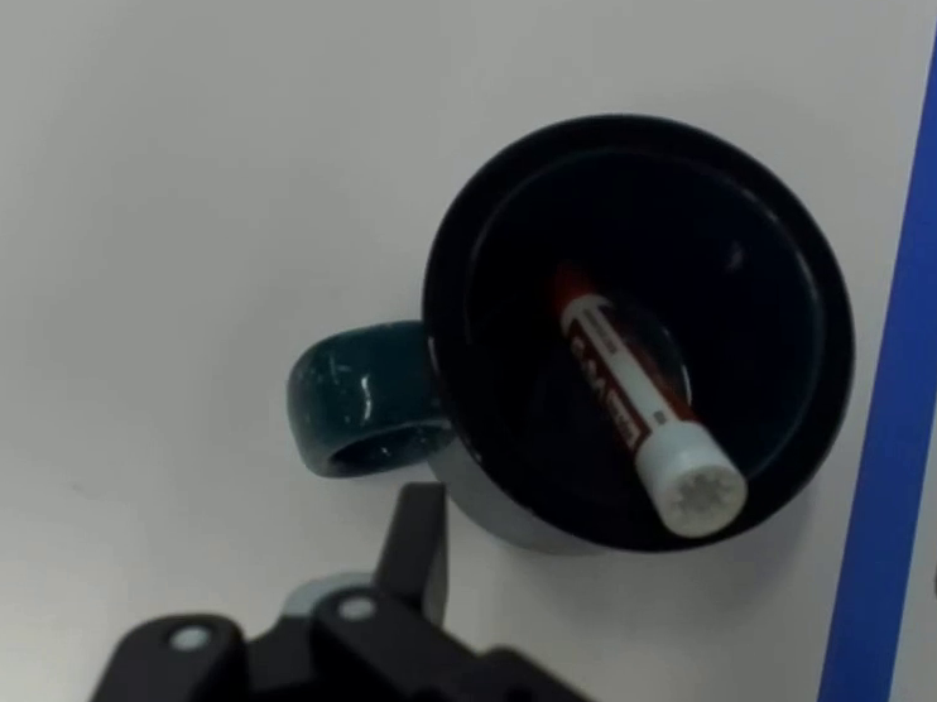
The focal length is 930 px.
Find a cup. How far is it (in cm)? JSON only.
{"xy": [632, 197], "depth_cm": 23.4}
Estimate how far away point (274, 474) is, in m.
0.279
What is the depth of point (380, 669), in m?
0.102
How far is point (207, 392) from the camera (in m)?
0.281
